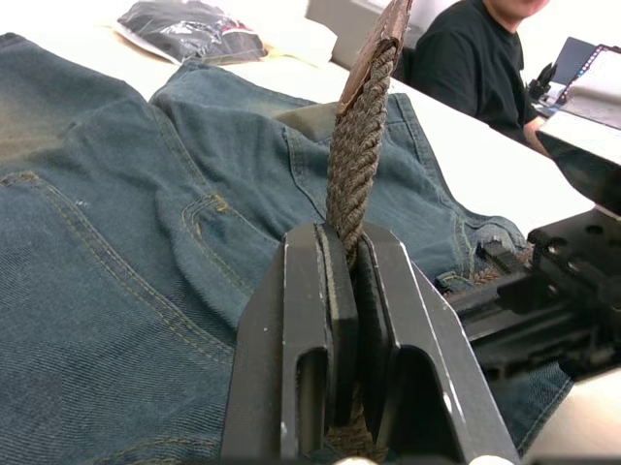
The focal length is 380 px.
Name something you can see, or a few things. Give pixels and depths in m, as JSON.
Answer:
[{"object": "braided belt", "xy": [357, 146], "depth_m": 0.082}]

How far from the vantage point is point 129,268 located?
189 mm

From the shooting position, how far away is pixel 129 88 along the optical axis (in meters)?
0.30

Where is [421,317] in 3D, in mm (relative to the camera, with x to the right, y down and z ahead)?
(18, 14, 61)

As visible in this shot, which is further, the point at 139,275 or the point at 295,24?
the point at 295,24

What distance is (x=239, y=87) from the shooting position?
0.45m

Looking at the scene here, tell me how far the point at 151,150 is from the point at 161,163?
15mm

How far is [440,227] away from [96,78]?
0.31 m

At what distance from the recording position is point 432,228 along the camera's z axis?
0.32 meters

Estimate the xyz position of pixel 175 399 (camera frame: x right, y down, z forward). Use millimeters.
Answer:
(-51, 64, 145)

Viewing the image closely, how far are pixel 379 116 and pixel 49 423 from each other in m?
0.14

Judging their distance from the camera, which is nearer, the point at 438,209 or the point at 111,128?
the point at 111,128

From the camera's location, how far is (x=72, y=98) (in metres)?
0.29

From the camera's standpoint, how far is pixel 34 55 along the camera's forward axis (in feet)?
1.07

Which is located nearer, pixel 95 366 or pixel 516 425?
pixel 95 366

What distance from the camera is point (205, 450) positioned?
0.425ft

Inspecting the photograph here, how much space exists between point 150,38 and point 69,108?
0.23 m

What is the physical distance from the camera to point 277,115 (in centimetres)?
34.3
